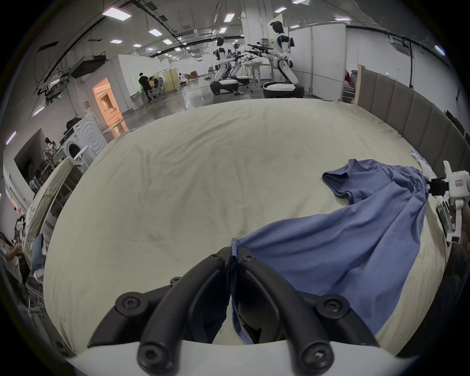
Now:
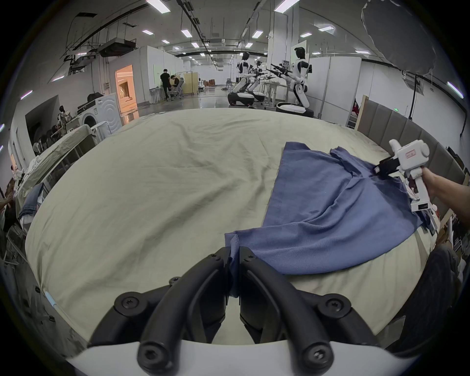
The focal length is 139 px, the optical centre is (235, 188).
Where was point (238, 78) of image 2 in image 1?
[217, 66]
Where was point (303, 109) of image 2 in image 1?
[292, 86]
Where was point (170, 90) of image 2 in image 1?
[151, 92]
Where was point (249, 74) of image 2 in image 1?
[228, 59]
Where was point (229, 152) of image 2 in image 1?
[188, 202]
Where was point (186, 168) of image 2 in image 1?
[140, 242]
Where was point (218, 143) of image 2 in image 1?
[177, 184]
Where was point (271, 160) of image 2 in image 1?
[248, 209]
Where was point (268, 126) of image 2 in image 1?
[249, 128]
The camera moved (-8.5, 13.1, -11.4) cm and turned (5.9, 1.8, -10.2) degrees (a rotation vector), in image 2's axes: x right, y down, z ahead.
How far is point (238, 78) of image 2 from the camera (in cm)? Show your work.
In image 1: (217, 66)
Lens distortion: too large to triangulate
Depth ≈ 302.1 cm
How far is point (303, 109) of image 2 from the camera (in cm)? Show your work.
In image 1: (292, 86)
Lens distortion: too large to triangulate
Depth ≈ 211.0 cm
